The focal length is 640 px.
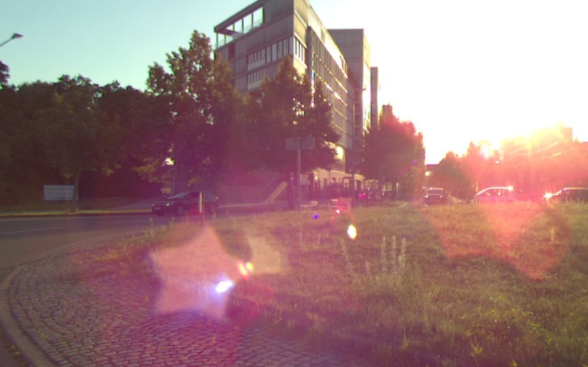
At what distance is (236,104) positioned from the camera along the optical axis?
51.7 meters

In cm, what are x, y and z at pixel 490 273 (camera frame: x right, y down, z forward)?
(267, 120, 849)

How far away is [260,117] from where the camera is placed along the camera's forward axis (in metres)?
53.6

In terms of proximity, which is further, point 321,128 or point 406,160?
point 406,160

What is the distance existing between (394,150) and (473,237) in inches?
2545

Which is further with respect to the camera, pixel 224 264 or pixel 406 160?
pixel 406 160

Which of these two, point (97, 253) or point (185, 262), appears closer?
point (185, 262)

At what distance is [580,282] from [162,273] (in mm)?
5788

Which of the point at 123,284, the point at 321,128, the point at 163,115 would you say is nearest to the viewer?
the point at 123,284

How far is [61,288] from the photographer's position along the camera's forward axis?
9.29 metres

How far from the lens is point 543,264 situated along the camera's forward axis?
8828 mm

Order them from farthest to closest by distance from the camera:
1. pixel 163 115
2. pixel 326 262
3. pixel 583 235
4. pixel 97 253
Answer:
1. pixel 163 115
2. pixel 97 253
3. pixel 583 235
4. pixel 326 262

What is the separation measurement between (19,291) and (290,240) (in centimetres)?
582

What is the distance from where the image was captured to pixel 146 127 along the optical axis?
4693cm

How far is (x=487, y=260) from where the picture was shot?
9.39 metres

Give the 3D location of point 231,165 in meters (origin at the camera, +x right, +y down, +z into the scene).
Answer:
(-4.49, -1.31, 49.18)

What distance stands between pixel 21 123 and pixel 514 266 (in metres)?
77.5

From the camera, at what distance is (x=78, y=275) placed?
1051 centimetres

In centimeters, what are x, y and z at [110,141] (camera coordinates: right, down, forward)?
(-1191, -272, 4447)

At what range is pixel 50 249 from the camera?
16.4m

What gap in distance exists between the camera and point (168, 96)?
166ft

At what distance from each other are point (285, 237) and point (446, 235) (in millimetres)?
3838

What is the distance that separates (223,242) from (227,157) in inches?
1396
